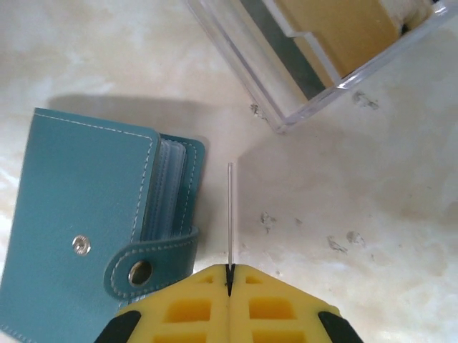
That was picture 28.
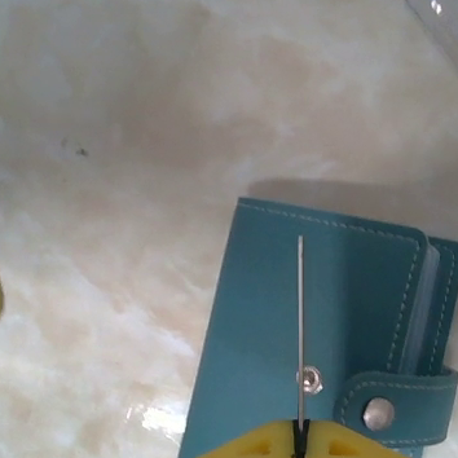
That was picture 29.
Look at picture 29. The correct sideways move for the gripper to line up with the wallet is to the right.
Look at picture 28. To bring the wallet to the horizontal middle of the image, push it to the right.
